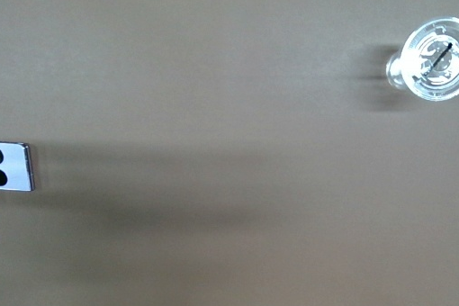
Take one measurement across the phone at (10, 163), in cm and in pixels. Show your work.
Real size ~ 8.6 cm
Endpoints: (10, 142), (10, 190)
Size in pixels = 190 - 142 = 48 px
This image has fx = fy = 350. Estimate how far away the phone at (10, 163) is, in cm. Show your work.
Depth = focal length * real size / size in pixels = 350 * 8.6 / 48 = 62.7 cm
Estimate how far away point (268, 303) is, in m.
0.688
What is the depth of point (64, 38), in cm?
56.4
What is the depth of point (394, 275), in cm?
66.2
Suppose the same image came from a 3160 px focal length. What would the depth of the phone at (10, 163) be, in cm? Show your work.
Depth = focal length * real size / size in pixels = 3160 * 8.6 / 48 = 566.2 cm
